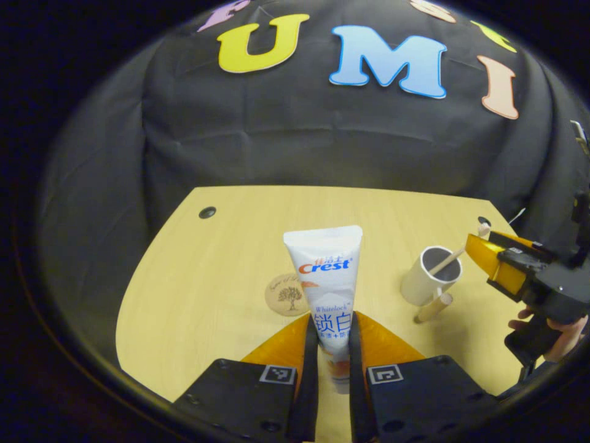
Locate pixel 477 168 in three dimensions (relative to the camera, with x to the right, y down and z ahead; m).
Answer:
(0.794, -0.281, 0.552)

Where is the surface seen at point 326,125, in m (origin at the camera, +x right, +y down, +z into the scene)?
(0.104, -0.414, 0.656)

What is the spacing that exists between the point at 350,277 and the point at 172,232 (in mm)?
618

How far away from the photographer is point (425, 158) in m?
0.622

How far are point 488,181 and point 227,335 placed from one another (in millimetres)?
1163

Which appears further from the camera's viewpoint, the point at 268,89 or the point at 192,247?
the point at 268,89

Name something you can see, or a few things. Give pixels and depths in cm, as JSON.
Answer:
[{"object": "desktop", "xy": [198, 289], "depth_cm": 37.1}, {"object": "toothpaste", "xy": [326, 277], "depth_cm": 9.1}, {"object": "cup", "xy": [429, 280], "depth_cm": 23.9}, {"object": "coaster", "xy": [287, 295], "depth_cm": 35.5}]

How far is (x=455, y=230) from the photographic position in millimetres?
437

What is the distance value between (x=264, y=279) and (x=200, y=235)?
0.260m

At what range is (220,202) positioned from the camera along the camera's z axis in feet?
2.148

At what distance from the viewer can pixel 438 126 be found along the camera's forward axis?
51.1 centimetres

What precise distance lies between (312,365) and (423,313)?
29.2cm

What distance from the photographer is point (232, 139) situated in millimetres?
781

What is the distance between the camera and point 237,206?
622mm

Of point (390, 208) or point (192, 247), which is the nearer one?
point (192, 247)

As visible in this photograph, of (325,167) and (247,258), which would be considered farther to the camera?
(325,167)

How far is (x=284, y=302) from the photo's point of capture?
34.2cm

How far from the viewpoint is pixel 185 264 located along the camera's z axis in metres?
0.430
